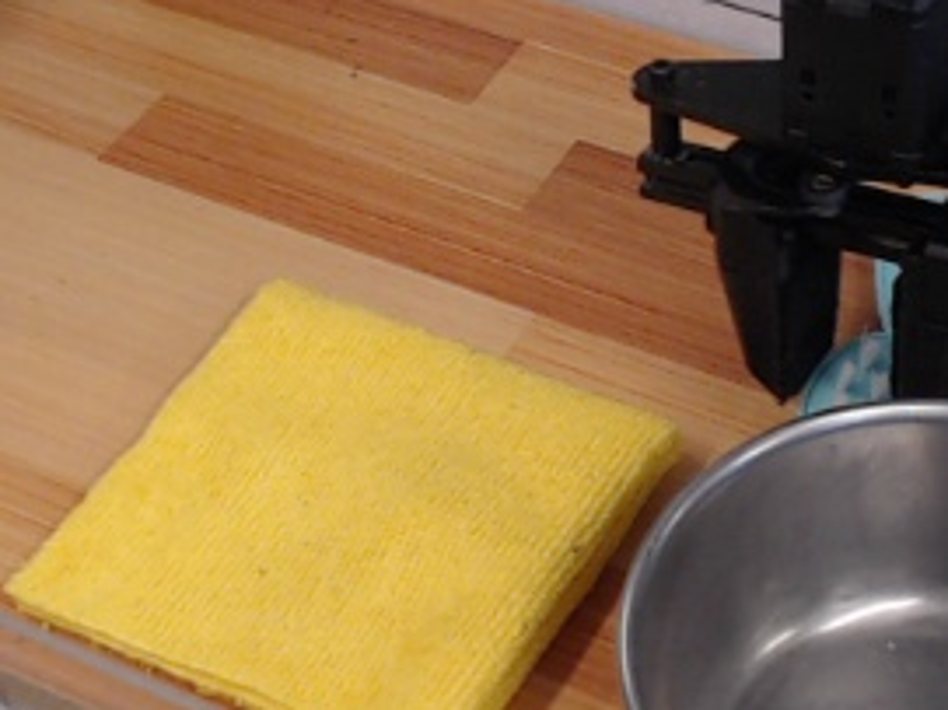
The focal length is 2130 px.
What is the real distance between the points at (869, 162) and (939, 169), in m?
0.01
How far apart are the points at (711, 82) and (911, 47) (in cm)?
5.5
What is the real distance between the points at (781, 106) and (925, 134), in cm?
3.3
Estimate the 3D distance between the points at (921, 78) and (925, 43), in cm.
0.7
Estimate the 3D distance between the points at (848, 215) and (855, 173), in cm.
2.0
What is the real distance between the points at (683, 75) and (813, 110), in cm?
3.7
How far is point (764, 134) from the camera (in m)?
0.41
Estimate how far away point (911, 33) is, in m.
0.38
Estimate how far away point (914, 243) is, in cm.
41.5
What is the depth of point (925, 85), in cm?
38.6
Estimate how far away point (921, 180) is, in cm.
39.8
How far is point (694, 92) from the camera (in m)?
0.42
